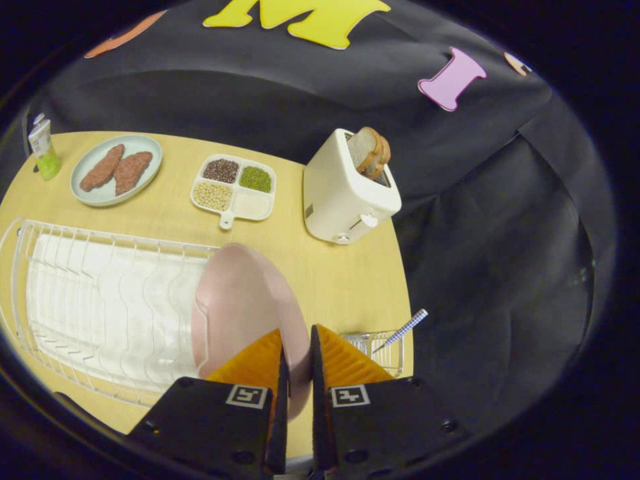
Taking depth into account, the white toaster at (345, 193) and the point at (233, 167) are 27 cm apart.
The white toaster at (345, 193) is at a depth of 35 cm.
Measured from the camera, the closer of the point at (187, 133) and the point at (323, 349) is the point at (323, 349).
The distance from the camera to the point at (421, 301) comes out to 85 cm.
